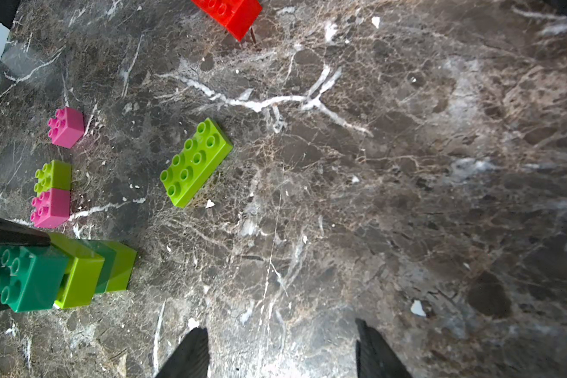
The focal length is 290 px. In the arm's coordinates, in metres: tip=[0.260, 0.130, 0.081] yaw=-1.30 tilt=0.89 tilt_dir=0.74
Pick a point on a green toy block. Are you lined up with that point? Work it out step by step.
Green toy block: pixel (78, 279)
Where the gripper would land, going straight down: (347, 313)
Gap right in the image: about -0.169 m
Gap up in the image: about 0.014 m
Image right, in the arm's axes = (cos(yaw), sin(yaw)) = (cos(-1.30), sin(-1.30)) = (0.267, -0.964)
Image up, in the arm's axes = (-sin(yaw), cos(yaw)) = (0.964, 0.267)
Move = gap right * image right + gap up * image up = -0.169 * (0.267, -0.964) + 0.014 * (0.964, 0.267) = (-0.032, 0.167) m
New position = tip + move = (0.260, 0.130) + (-0.032, 0.167) = (0.228, 0.297) m
Distance to move = sqrt((-0.032)^2 + 0.167^2) = 0.170 m
Lined up (within 0.02 m)? 0.170 >= 0.02, so no
